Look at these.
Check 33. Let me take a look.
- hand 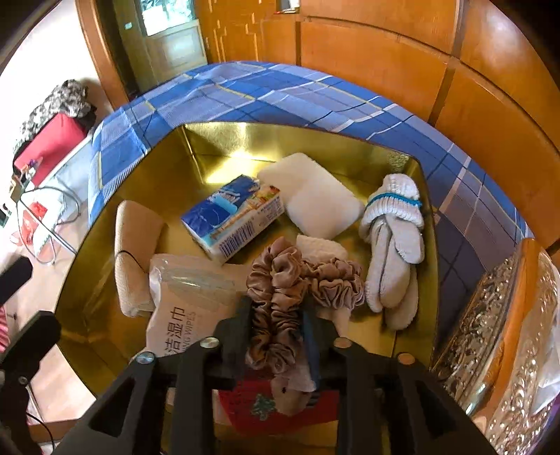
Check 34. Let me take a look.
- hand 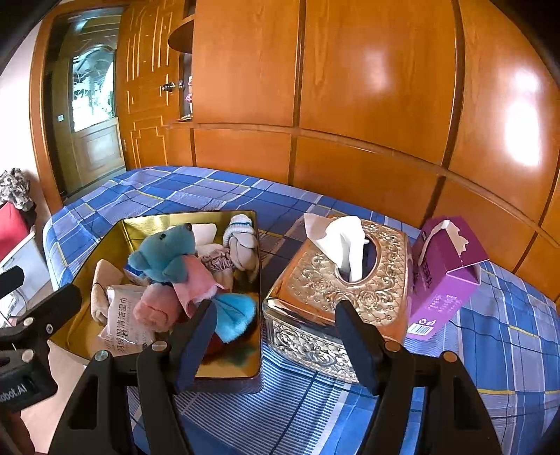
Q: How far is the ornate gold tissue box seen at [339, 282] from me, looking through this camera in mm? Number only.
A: 168
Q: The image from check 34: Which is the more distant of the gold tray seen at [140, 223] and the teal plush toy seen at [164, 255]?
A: gold tray
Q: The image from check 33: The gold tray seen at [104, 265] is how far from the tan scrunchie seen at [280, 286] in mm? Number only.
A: 189
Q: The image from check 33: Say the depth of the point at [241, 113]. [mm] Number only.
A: 304
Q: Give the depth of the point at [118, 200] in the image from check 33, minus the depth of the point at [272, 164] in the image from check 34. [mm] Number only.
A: -409
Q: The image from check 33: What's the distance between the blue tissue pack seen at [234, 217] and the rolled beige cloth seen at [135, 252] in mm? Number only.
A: 85
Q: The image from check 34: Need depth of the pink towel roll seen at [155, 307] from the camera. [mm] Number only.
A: 187
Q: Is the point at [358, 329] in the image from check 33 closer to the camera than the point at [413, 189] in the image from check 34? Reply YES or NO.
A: YES
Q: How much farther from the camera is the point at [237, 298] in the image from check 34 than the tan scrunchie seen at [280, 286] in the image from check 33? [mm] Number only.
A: 90
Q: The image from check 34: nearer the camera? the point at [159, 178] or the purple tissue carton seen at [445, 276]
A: purple tissue carton seen at [445, 276]
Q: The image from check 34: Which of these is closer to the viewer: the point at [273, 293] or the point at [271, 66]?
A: point at [273, 293]
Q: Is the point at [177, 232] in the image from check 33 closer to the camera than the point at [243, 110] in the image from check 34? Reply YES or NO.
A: YES
